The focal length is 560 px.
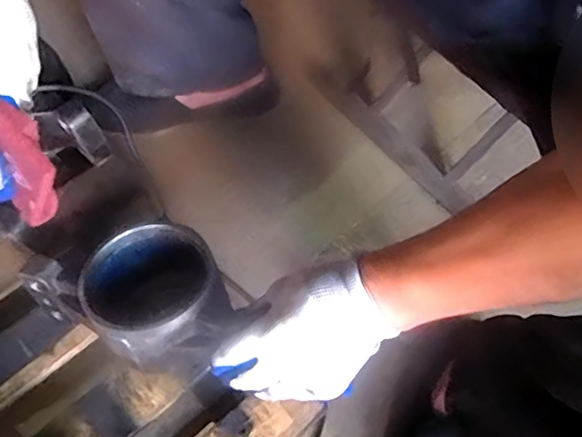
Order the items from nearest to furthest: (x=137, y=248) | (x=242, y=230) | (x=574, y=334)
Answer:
(x=574, y=334)
(x=137, y=248)
(x=242, y=230)

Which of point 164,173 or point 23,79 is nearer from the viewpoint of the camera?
point 23,79

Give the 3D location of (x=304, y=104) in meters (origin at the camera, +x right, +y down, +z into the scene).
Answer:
(0.019, -0.161, 0.783)

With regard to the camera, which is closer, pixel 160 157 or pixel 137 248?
pixel 137 248

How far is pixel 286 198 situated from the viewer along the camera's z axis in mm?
739

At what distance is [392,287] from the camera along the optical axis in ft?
1.247

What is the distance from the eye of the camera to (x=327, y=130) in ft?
2.527

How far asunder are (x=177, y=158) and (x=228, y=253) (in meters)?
0.151

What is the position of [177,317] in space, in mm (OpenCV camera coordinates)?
(-90, 79, 446)

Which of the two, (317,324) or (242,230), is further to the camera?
(242,230)

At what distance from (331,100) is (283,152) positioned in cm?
10.3

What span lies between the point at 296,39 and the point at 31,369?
0.545 metres

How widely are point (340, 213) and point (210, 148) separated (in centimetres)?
19.9

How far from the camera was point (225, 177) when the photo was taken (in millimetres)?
751

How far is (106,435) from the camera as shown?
1.720 feet

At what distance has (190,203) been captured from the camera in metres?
0.734

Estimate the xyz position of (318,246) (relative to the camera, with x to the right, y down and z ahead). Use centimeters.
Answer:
(3.5, 3.6, 70.2)

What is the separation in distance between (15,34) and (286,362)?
284 mm

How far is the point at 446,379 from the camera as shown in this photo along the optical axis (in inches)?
22.07

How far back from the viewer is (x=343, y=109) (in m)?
0.777

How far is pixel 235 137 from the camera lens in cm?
76.6

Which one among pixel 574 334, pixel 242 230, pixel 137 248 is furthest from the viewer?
pixel 242 230

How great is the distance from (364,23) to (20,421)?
680mm
